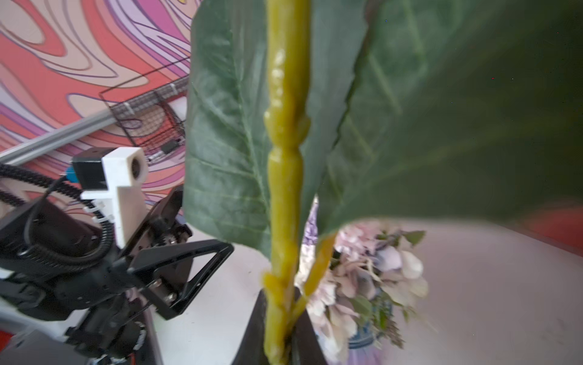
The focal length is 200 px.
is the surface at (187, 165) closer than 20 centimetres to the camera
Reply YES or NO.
YES
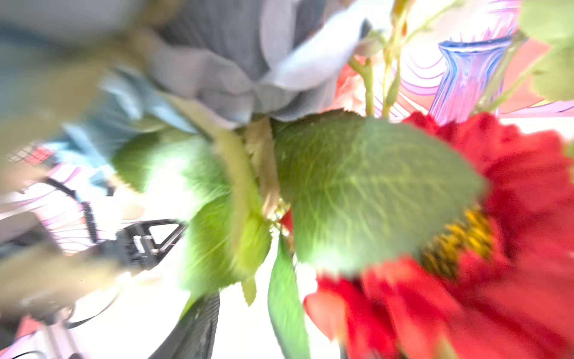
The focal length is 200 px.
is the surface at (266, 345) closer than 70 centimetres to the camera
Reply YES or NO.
YES
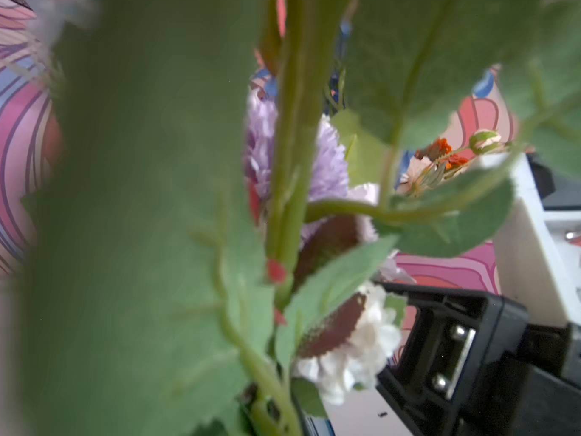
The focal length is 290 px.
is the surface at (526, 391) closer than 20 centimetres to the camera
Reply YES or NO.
YES
